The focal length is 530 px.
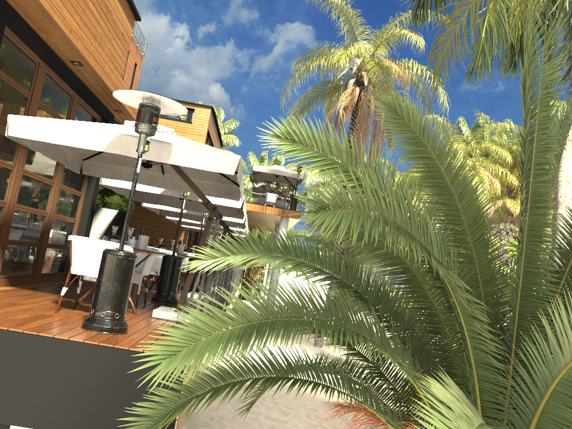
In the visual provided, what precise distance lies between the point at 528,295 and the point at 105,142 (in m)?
4.10

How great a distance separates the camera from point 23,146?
255 inches

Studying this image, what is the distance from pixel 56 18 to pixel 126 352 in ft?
12.1

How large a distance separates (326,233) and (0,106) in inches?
151

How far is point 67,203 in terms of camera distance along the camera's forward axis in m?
8.40

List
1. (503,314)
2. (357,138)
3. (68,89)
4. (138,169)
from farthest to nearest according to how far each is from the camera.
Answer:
(357,138), (68,89), (138,169), (503,314)

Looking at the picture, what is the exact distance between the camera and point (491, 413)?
358cm

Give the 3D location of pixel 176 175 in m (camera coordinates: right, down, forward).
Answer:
(-1.61, -0.56, 7.79)

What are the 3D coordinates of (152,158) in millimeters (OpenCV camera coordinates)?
(-1364, -570, 5415)

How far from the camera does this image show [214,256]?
447 cm

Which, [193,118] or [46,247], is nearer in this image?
[46,247]

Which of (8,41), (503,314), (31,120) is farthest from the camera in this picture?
(8,41)

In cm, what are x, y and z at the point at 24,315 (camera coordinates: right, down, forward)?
(-237, 92, 483)

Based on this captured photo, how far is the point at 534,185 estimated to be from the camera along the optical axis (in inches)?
133

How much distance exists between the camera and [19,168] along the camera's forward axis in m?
6.50

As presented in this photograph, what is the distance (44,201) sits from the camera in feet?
24.5

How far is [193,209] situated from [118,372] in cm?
712

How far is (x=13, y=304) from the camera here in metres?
5.35

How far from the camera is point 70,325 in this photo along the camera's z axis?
4.75 m

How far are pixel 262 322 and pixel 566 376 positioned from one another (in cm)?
168

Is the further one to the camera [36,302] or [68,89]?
[68,89]

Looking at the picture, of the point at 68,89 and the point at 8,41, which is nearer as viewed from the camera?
the point at 8,41

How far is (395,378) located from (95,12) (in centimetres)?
651
